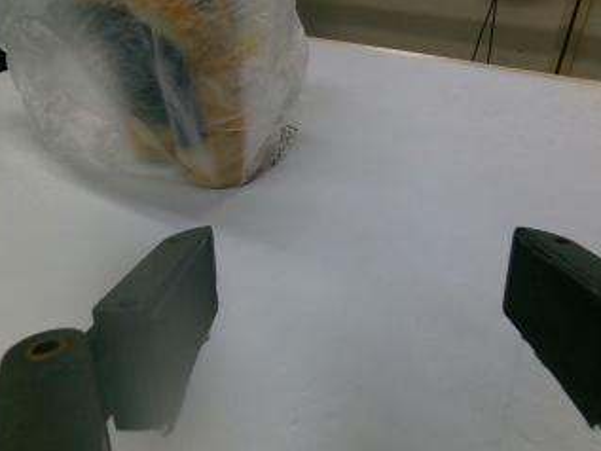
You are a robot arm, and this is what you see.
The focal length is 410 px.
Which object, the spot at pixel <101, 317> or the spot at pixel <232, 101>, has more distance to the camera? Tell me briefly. That's the spot at pixel <232, 101>.
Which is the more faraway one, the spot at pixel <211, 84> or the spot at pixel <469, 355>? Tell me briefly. My answer is the spot at pixel <211, 84>.
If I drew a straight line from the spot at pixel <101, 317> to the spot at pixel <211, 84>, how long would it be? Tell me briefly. Roughly 19.5 cm.
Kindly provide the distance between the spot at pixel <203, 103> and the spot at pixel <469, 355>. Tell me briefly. That's roughly 19.4 cm.
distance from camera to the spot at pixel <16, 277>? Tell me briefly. Around 23.3 cm.
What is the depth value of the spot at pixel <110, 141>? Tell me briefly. 31.3 cm from the camera.
